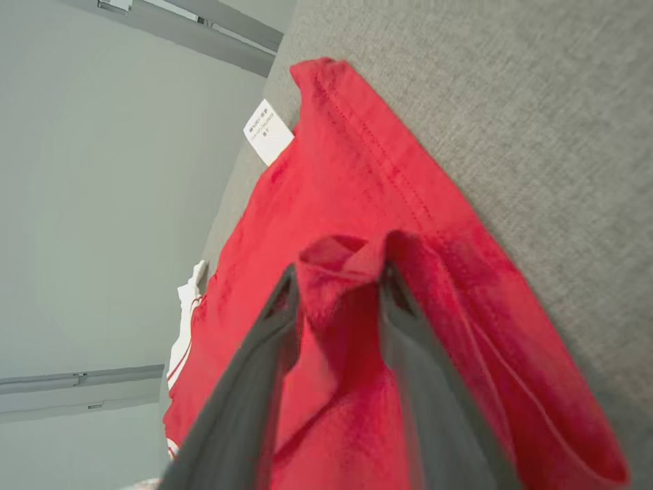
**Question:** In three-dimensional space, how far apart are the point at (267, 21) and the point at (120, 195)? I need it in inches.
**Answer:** Roughly 16.2 in.

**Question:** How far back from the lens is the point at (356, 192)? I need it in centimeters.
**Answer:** 15.8 cm or so.

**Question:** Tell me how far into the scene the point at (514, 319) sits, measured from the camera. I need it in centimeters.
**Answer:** 9.8 cm.

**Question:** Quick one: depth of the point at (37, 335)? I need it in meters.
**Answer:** Approximately 0.805 m.

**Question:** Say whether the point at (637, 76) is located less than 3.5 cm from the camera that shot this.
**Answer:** No

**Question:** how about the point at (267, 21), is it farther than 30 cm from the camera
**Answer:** Yes

